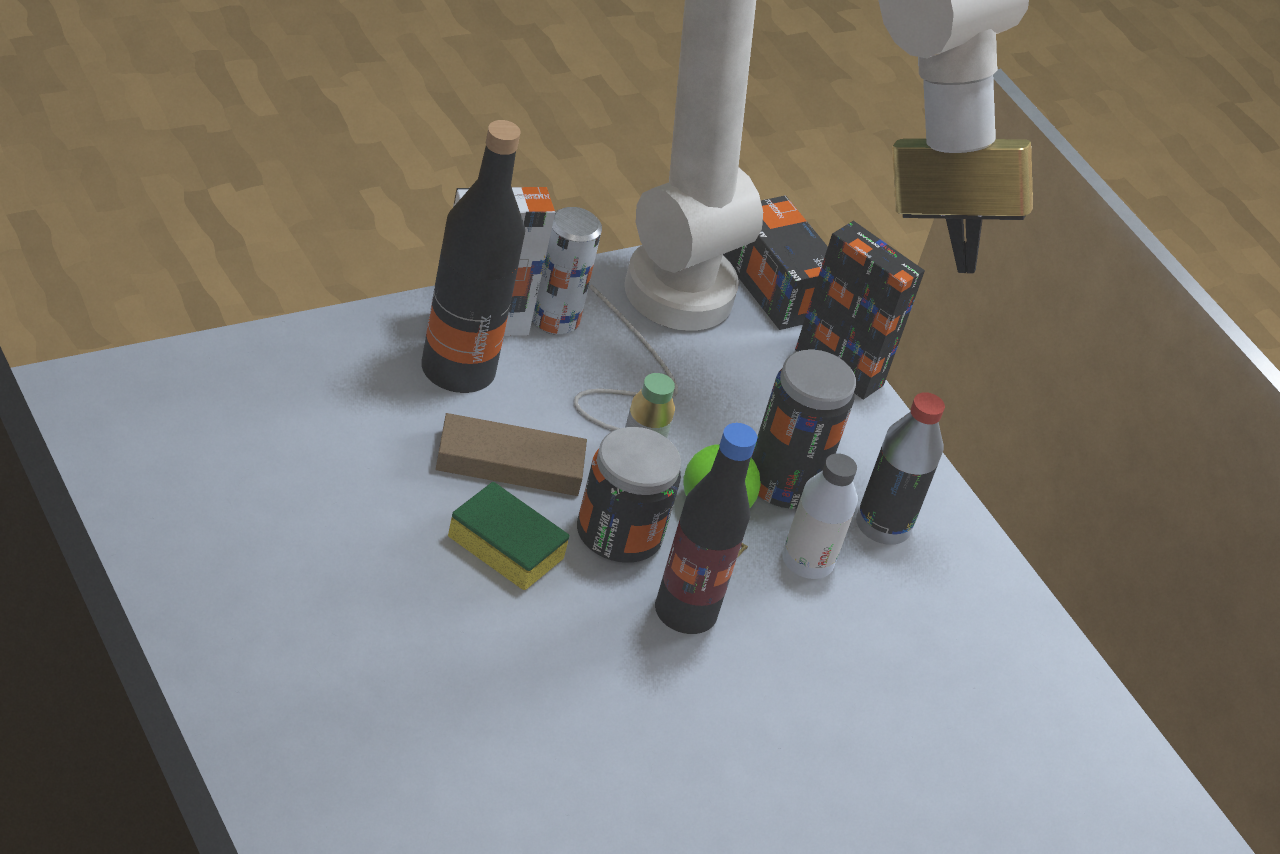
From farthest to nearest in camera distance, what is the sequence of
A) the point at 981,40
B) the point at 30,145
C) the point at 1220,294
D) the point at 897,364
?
1. the point at 1220,294
2. the point at 30,145
3. the point at 897,364
4. the point at 981,40

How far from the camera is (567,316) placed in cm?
249.4

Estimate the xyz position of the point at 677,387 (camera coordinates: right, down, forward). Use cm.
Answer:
(3.8, -4.0, 248.7)

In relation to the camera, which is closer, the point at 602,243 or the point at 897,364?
the point at 897,364

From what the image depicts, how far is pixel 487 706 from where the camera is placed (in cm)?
214.6

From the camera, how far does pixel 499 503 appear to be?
2280 mm

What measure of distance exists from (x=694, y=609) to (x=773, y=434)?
8.27 inches

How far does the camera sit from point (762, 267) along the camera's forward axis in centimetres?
258.9

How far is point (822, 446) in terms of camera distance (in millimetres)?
2334

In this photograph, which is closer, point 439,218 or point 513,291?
point 513,291

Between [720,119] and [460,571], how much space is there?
530mm

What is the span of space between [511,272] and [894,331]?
412mm

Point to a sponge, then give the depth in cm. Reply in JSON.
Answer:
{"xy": [508, 535], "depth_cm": 225.2}

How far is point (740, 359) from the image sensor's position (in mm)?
2543

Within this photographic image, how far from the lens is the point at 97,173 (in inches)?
146.12

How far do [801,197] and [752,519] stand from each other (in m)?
1.70

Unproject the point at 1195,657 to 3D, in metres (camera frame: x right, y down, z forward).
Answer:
(0.599, 0.248, 2.627)

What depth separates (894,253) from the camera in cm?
245.5
